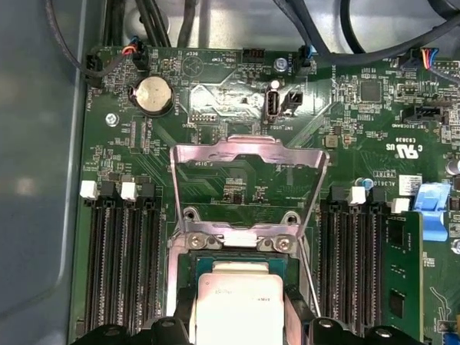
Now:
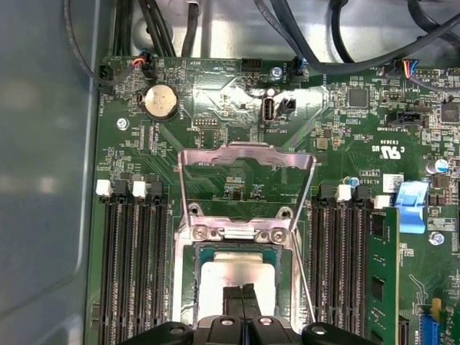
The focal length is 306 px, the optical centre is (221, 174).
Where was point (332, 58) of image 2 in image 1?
[341, 50]
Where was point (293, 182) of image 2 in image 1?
[300, 184]
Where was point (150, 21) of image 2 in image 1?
[143, 9]
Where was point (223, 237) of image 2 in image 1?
[222, 245]
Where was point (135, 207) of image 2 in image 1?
[125, 211]
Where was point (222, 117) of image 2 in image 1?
[221, 112]
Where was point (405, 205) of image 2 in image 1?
[424, 209]
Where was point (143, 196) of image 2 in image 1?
[133, 199]
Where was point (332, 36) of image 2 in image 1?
[341, 26]
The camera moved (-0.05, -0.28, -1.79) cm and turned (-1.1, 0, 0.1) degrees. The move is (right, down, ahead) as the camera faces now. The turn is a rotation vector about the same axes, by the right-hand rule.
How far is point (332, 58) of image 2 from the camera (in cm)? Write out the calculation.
Match in image 1: (341, 50)
Lens distortion: small
With the camera's turn undone = (341, 50) rotated by (1.1, 0, -0.1) degrees = (342, 43)
Shift in y = 43 - 58 = -15 px
Pixels from centre = 43 - 174 = -131 px
Depth = (focal length * move down - pixels from centre * move ahead) / shift = (306 * (-0.28) - (-131) * (-1.79)) / (-15) = (-85.68 - 234.49) / (-15) = -320.17 / (-15) = 21.3 cm
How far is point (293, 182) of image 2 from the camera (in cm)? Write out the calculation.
Match in image 1: (300, 184)
Lens distortion: small
With the camera's turn undone = (300, 184) rotated by (1.1, 0, -0.1) degrees = (300, 178)
Shift in x = 300 - 293 = 7 px, too small to triangulate
Depth by eye ≈ 18.6 cm
